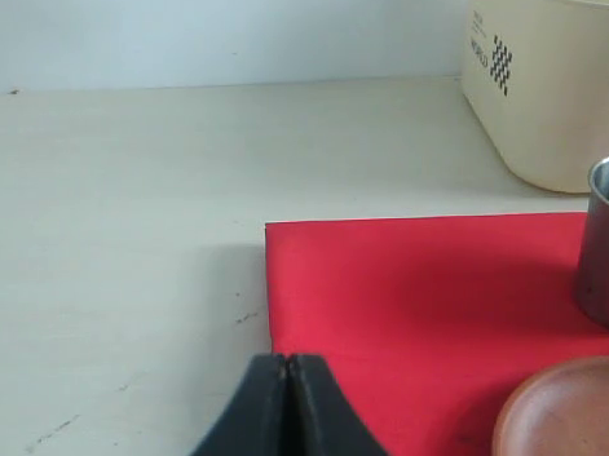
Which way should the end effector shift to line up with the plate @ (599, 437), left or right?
Right.
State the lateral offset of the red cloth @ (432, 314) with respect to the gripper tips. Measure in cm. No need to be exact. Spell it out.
Eight centimetres right.
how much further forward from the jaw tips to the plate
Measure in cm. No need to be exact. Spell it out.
Fourteen centimetres.
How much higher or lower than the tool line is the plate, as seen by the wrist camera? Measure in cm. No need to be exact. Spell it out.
Twelve centimetres down.
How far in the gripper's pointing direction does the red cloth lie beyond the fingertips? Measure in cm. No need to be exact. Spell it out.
Twenty-two centimetres.
